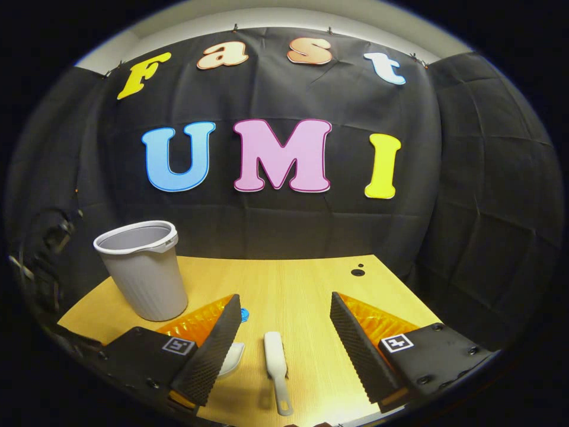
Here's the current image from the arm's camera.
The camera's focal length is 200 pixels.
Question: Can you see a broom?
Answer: yes

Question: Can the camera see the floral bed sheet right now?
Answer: no

